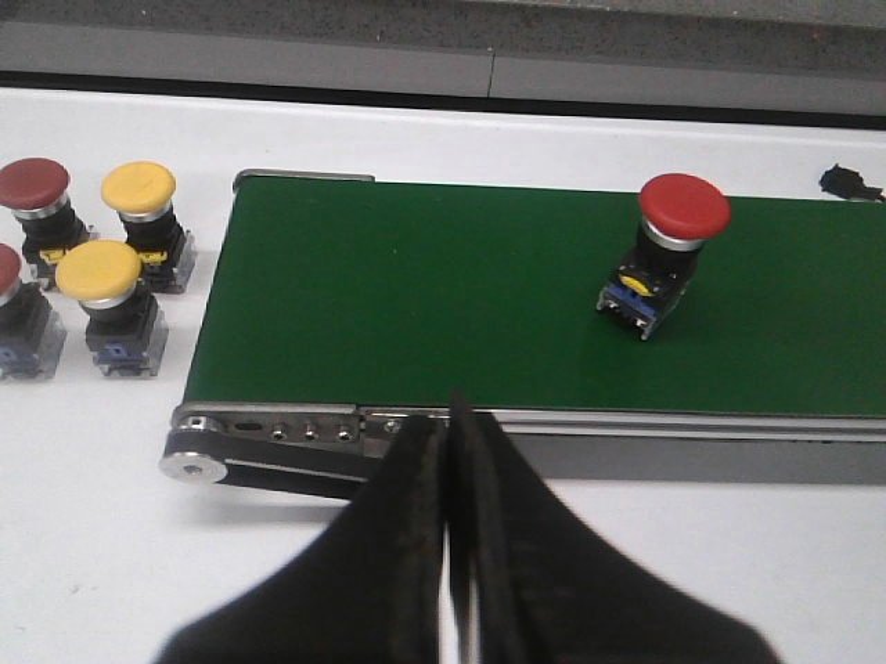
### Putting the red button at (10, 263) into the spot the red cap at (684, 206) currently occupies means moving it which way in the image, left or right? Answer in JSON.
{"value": "right"}

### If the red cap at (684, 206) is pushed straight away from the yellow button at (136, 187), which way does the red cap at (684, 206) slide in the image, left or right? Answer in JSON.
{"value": "right"}

